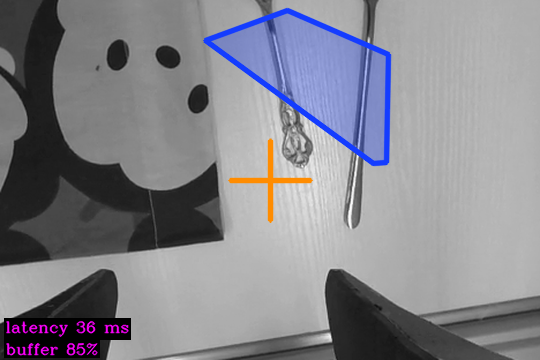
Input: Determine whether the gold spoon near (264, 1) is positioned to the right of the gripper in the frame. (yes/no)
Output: yes
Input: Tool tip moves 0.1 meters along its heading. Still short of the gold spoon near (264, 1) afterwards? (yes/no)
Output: yes
